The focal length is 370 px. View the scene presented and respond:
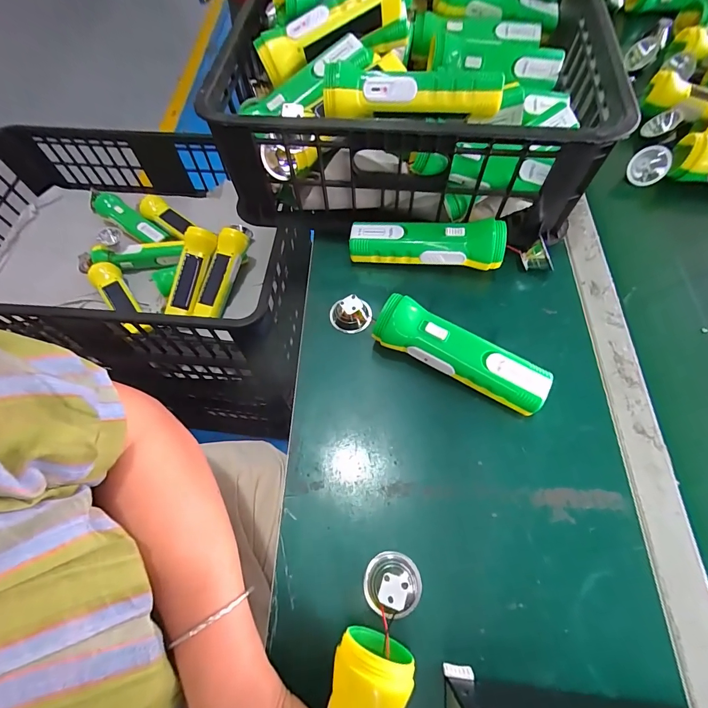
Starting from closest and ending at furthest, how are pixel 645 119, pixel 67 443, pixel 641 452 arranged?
pixel 67 443 → pixel 641 452 → pixel 645 119

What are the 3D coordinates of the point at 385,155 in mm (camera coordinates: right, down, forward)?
(31, -194, 359)

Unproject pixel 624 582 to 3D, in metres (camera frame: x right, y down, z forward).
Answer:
(0.209, 0.177, 0.283)

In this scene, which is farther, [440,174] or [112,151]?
[112,151]

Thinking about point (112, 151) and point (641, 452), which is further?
point (112, 151)

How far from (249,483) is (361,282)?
0.861ft

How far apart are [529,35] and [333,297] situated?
43.6 cm

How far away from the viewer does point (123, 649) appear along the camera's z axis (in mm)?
197

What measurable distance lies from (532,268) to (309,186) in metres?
0.263

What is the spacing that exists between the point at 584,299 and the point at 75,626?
480mm

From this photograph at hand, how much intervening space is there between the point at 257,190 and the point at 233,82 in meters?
0.120

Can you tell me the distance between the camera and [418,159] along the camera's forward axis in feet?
1.173

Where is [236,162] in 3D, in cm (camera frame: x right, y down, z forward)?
(-12.3, -20.2, 38.7)

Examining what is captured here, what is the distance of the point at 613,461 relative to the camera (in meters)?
0.320

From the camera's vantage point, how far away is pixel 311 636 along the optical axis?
0.896 feet

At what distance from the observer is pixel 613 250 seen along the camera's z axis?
0.549 meters

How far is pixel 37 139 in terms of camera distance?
718 millimetres

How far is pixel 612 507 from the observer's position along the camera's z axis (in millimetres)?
305

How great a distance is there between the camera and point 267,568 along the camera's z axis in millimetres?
390

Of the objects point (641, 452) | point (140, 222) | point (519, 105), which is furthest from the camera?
point (140, 222)

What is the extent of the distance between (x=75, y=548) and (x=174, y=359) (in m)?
0.490

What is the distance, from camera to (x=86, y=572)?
0.632 feet

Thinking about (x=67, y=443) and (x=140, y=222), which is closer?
(x=67, y=443)
